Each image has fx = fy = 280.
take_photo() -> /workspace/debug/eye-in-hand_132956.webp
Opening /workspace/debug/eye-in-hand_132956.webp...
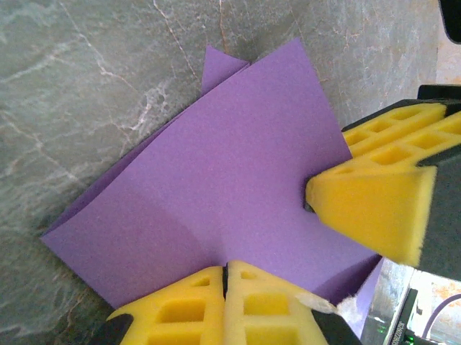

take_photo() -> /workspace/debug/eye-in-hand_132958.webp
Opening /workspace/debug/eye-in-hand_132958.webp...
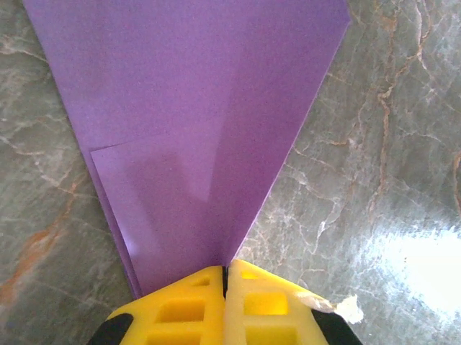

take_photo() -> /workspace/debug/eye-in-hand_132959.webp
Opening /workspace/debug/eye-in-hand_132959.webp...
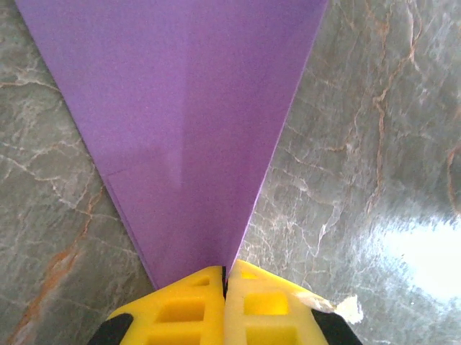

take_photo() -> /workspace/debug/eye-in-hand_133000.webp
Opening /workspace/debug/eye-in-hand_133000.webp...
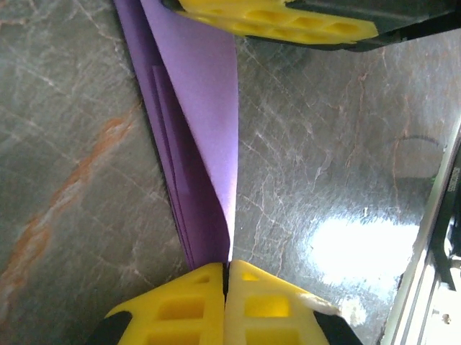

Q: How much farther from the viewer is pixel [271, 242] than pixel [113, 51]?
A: About 1.5 inches.
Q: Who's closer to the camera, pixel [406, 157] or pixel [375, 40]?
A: Pixel [375, 40].
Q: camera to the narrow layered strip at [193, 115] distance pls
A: About 3.5 inches.
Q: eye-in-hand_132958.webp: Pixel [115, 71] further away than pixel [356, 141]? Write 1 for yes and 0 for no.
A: 0
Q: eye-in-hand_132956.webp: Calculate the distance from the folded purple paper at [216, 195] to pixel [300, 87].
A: About 1.9 inches.
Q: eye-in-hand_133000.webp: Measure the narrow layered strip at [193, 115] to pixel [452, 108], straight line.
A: About 15.0 inches.
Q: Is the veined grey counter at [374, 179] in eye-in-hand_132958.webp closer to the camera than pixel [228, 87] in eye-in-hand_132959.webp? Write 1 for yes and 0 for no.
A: 0
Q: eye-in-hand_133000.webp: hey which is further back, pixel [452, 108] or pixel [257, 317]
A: Pixel [452, 108].
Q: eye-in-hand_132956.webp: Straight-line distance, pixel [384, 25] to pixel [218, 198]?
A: About 8.6 inches.
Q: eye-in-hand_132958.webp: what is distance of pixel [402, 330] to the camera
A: About 5.1 inches.
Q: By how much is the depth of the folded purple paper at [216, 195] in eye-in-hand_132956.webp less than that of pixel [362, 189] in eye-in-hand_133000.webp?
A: 3.2 inches.
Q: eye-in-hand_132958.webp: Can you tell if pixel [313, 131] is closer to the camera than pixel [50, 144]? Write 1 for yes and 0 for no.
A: 0
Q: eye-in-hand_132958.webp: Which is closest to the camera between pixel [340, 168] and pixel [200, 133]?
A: Pixel [200, 133].
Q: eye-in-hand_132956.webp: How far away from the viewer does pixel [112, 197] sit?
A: About 2.6 inches.
